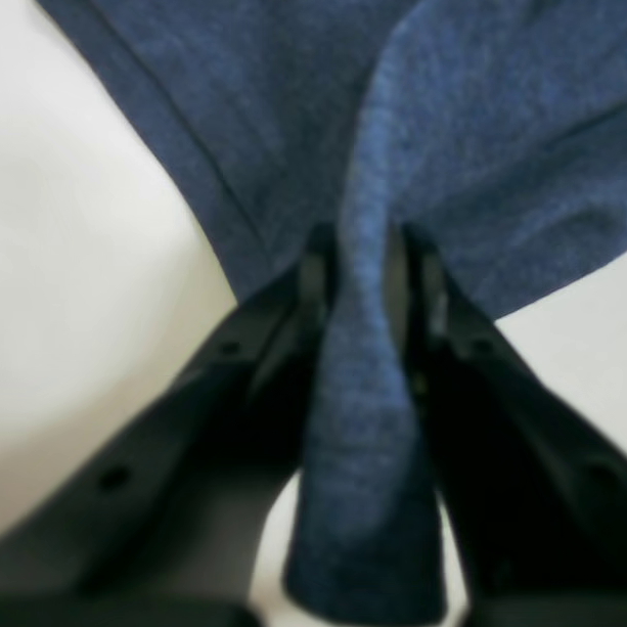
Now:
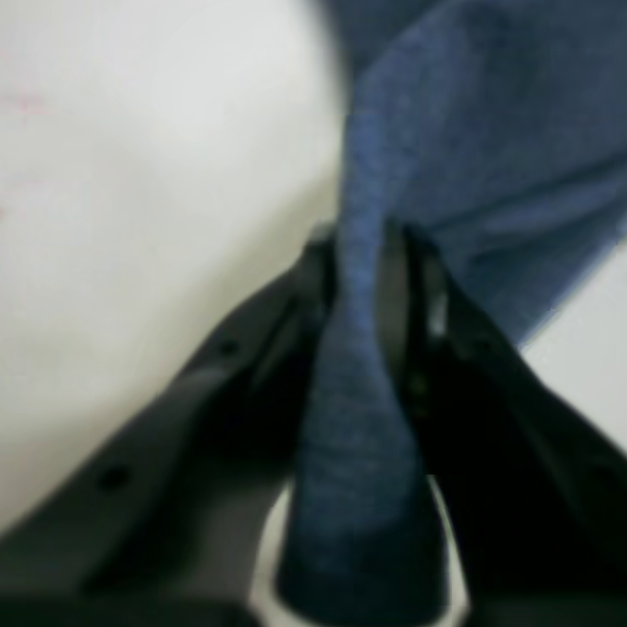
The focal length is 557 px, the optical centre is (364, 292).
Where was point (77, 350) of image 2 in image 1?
out of view
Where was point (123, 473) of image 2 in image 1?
on the gripper
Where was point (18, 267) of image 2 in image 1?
out of view
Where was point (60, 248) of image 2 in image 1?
out of view
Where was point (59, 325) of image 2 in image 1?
out of view
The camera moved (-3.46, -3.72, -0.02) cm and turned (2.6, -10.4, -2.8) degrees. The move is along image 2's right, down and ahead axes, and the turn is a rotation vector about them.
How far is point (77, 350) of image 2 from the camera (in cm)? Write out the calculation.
Match in image 1: out of view, so can't triangulate
Estimated depth ≈ 28.9 cm
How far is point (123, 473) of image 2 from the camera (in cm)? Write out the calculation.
Match in image 1: it moves with the camera, so can't triangulate
Estimated depth ≈ 6.4 cm
